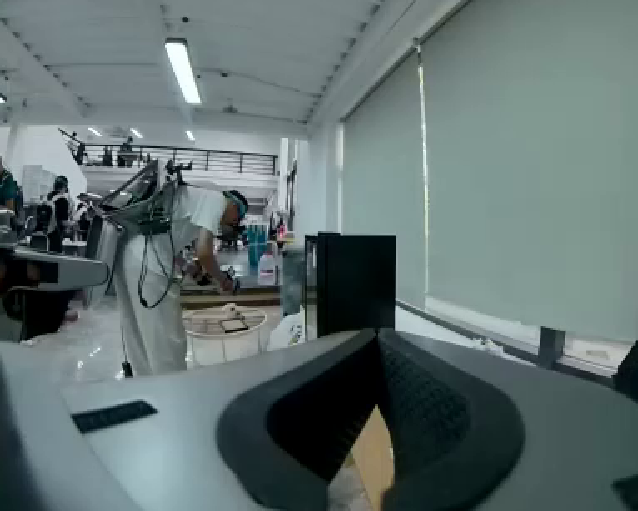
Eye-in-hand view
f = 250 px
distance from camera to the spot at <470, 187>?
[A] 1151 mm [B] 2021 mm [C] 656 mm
A
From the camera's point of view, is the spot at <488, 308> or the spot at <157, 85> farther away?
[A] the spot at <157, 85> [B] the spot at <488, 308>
A
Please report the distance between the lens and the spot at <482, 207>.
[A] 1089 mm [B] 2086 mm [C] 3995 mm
A
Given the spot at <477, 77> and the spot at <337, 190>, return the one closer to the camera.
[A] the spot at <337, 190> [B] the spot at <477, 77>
B
